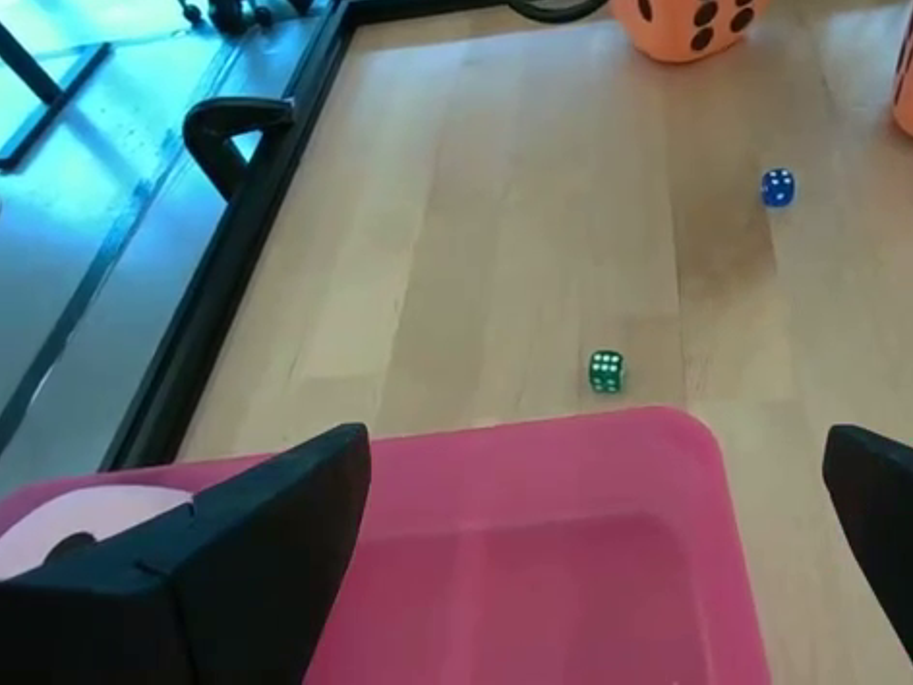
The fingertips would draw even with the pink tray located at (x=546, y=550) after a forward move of 4.5 in.
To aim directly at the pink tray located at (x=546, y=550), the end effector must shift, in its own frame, down.
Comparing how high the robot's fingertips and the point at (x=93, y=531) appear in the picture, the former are higher.
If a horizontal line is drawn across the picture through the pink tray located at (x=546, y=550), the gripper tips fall above it.
